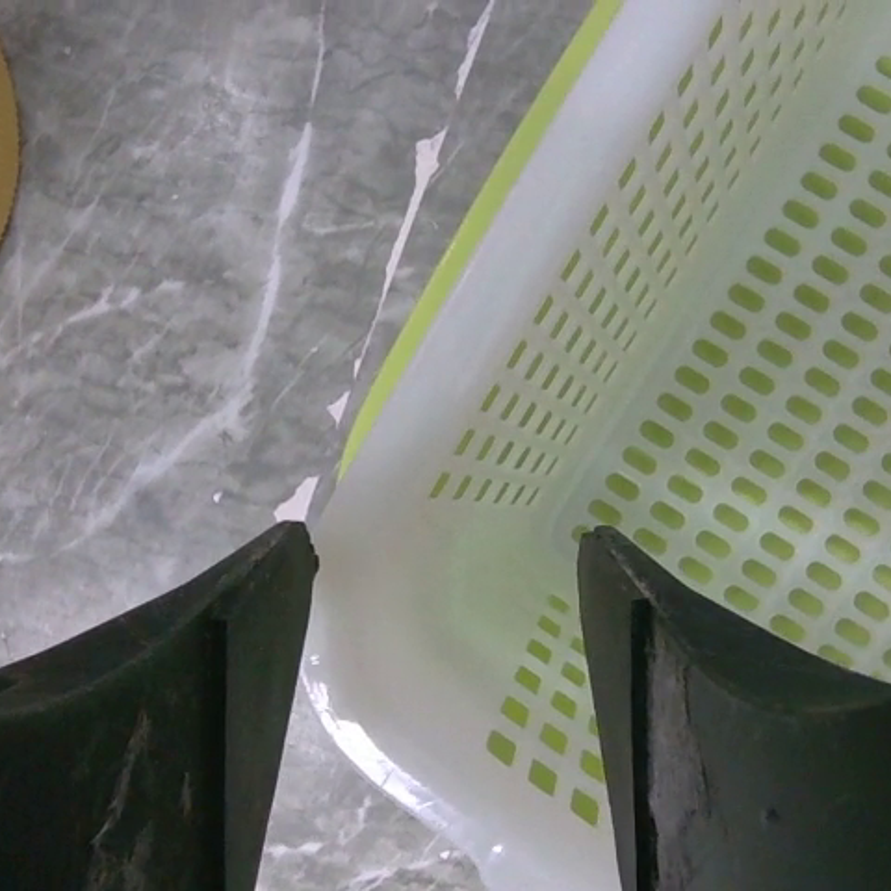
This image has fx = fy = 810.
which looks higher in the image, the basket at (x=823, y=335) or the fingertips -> the basket at (x=823, y=335)
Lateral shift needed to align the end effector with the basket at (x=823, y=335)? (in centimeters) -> 10.7 cm to the right
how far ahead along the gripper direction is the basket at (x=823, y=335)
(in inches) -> approx. 3.7 in
